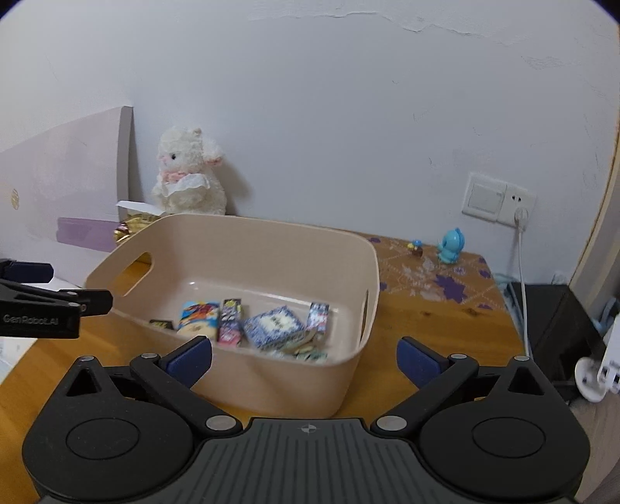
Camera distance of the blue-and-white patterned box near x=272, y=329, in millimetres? 338 millimetres
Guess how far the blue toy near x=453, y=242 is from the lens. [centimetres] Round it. 50 centimetres
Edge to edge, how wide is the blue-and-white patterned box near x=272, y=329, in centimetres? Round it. 7 centimetres
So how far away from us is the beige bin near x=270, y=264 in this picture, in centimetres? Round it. 39 centimetres
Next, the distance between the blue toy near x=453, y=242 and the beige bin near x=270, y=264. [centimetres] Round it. 35 centimetres
